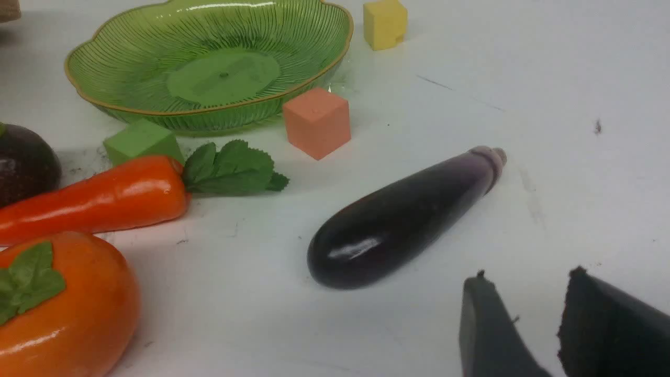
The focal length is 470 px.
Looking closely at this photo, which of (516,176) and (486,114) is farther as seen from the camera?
(486,114)

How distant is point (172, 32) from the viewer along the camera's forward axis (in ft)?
1.599

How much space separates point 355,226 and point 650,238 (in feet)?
0.579

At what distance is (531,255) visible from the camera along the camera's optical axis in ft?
0.909

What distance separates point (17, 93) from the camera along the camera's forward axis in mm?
456

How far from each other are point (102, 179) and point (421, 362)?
0.217 m

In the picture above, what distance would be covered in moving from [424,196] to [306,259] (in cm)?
8.0

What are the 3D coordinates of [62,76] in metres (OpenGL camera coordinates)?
(-0.282, 0.120, -0.477)

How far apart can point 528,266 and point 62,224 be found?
0.278 meters

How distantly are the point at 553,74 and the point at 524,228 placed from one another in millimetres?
197

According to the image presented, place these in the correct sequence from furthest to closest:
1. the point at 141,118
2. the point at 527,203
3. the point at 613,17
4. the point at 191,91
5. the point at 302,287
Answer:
the point at 613,17
the point at 191,91
the point at 141,118
the point at 527,203
the point at 302,287

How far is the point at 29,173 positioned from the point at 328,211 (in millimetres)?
193

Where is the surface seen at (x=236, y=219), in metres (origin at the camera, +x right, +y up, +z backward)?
(-0.072, -0.015, -0.314)

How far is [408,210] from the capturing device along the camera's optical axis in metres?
0.261

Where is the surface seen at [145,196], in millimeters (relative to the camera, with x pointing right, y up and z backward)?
(-120, 1, -288)

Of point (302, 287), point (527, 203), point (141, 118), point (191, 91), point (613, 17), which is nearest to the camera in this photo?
point (302, 287)

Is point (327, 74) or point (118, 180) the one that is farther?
point (327, 74)

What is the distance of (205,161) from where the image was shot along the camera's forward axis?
0.301 meters

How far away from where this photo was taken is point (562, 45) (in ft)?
1.510

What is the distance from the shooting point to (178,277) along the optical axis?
0.280 m

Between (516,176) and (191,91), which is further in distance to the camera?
(191,91)

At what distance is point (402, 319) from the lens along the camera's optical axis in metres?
0.251

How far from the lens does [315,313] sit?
256 millimetres
